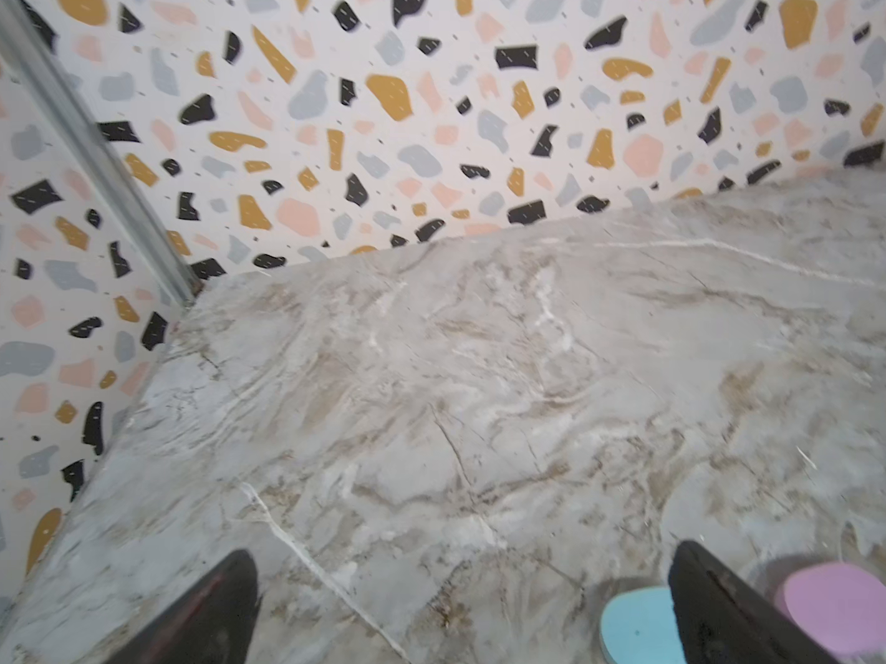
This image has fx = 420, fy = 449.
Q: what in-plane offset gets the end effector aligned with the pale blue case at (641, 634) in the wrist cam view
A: 4 inches right and 6 inches down to line up with the pale blue case at (641, 634).
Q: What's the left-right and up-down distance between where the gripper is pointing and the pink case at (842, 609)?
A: About 9 inches right and 6 inches down.
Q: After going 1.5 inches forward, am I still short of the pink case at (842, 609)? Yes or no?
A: yes
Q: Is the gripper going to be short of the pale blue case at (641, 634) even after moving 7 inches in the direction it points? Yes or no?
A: no
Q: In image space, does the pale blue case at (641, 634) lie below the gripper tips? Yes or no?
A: Yes.
